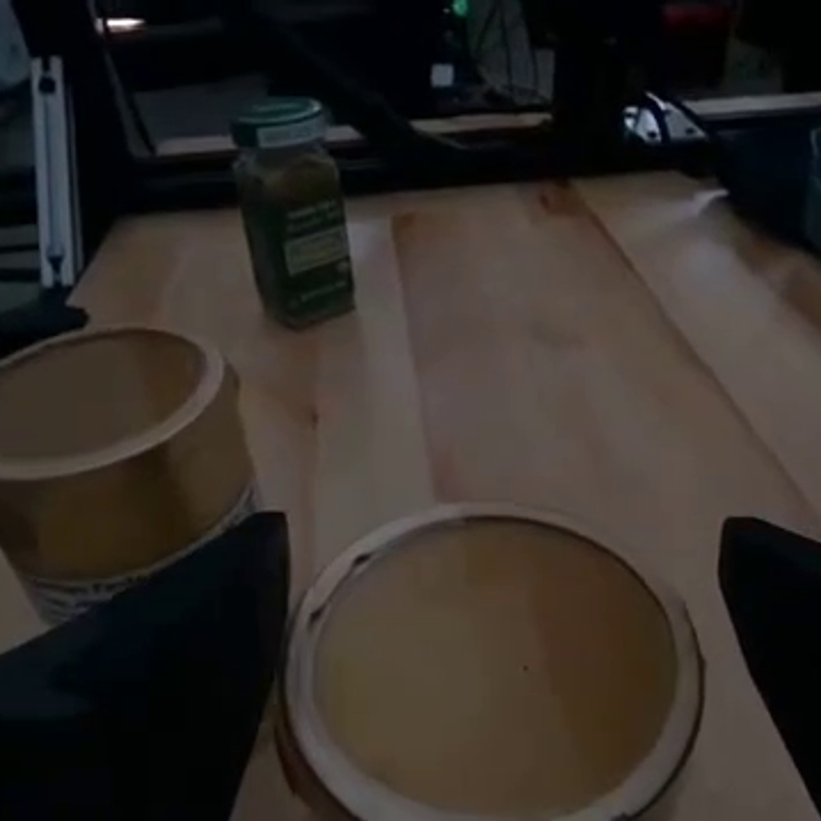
distance from camera to the lid near (x=287, y=122)? Answer: 33.8 cm
Give your best guess for how wide the green-lidded jar is. Answer: 5.0 cm
Need to know how long the green-lidded jar is before moving on. Answer: 10.9 cm
Tell me the distance between the camera and the green-lidded jar. Answer: 35.0 cm
